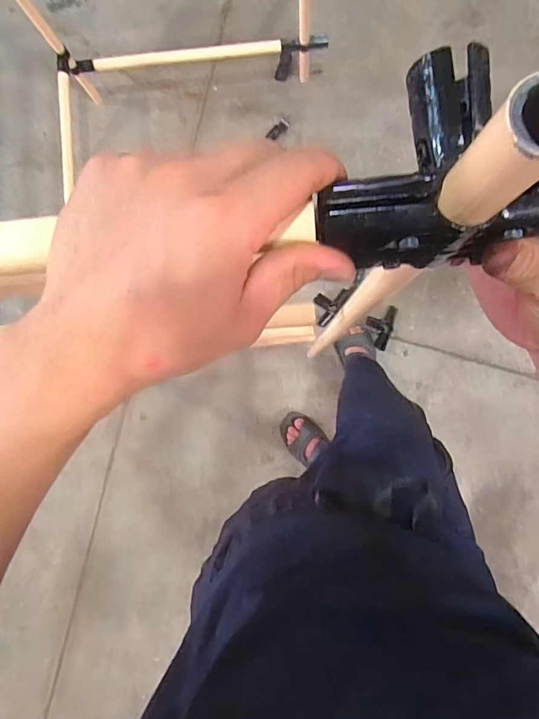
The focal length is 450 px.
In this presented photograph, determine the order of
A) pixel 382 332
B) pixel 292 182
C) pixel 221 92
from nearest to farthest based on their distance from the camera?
pixel 292 182
pixel 382 332
pixel 221 92

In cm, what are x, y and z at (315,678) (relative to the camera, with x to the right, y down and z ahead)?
(2.7, 18.8, 26.9)

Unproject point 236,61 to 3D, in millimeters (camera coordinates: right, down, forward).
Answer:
(-111, -1004, 1533)

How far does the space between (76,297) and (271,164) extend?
0.096m

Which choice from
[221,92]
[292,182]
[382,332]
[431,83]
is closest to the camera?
[292,182]

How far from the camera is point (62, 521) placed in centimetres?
141.4

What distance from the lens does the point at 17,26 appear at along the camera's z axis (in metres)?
1.626

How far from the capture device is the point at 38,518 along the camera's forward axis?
1418 millimetres

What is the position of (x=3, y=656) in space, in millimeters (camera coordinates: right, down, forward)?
(-852, 951, 1455)

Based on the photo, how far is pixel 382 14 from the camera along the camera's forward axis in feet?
4.943

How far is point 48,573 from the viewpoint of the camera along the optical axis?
4.686 ft

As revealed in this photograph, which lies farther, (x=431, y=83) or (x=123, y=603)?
(x=123, y=603)

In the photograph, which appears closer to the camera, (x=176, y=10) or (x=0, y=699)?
(x=0, y=699)

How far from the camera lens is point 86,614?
4.615 feet

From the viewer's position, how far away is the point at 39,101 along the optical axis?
1.573m

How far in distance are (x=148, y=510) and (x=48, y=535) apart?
0.340m

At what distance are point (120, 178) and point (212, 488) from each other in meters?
1.272

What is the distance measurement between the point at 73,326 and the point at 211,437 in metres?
1.230

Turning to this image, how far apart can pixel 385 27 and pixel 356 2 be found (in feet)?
0.474

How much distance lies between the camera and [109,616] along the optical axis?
1378 mm

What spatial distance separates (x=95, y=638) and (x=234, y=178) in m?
1.609

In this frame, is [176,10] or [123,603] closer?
[123,603]

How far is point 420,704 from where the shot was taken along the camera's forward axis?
0.244 m
